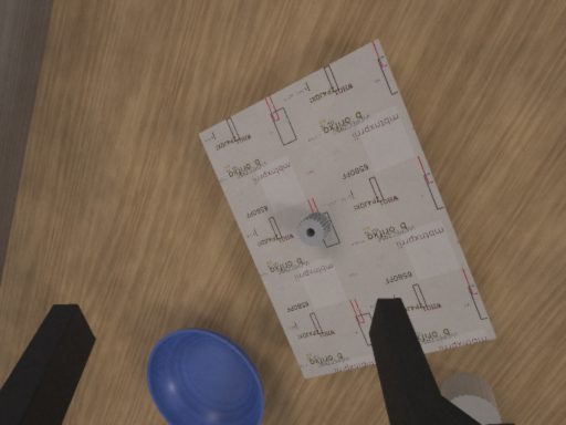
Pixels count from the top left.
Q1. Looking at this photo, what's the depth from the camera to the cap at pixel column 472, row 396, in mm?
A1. It's 300 mm away.

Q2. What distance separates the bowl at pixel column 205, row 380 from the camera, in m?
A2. 0.414 m from the camera.

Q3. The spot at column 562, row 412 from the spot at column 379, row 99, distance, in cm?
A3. The distance is about 29.0 cm.

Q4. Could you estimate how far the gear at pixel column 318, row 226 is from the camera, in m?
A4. Somewhere near 0.282 m.

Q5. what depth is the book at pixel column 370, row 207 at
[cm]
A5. Depth: 29.1 cm.

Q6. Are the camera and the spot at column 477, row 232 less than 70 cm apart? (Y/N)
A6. Y.

